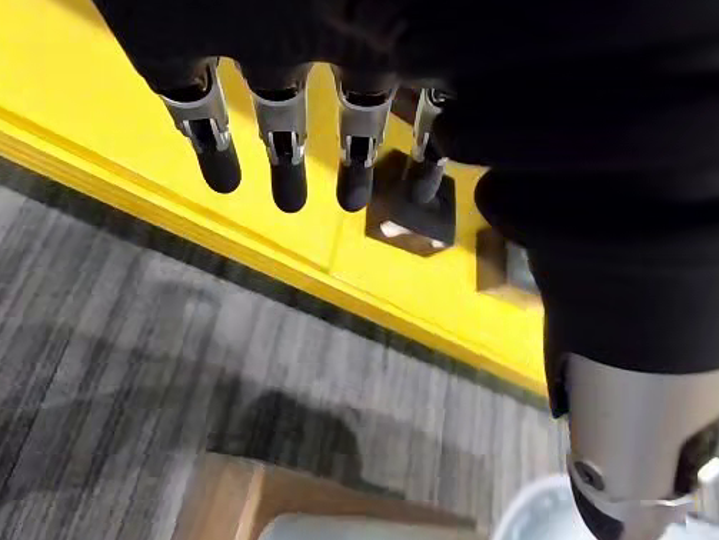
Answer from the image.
Let me know whether point (197, 507) is farther from the camera than 290 mm. Reply YES or NO.
Answer:
YES
What's the spatial distance between point (197, 507) and point (200, 527) (millimetres)? No need to be exact.
Answer:
21 mm
Tell me how far into the scene point (242, 509) sits, measured from the camera. Give it in millimetres. No need to be exact.
Answer:
426 mm
